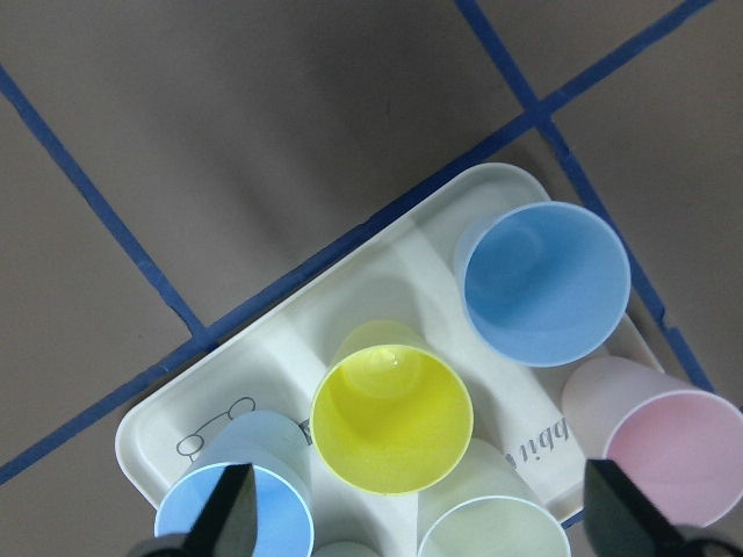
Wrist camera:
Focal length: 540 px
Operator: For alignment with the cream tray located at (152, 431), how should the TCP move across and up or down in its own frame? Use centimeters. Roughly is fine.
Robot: 15 centimeters to the left / 6 centimeters down
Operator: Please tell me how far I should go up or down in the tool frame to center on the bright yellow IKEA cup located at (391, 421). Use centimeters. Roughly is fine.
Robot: 4 centimeters down
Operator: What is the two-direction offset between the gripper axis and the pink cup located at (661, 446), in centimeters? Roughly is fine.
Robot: 15 centimeters to the right / 5 centimeters down
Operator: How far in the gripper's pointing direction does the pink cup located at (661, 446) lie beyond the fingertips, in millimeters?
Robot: 139 millimeters
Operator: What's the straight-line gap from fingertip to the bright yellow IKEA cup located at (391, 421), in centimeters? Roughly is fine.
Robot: 15 centimeters
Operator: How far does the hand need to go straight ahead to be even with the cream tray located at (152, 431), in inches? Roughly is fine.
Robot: 7 inches
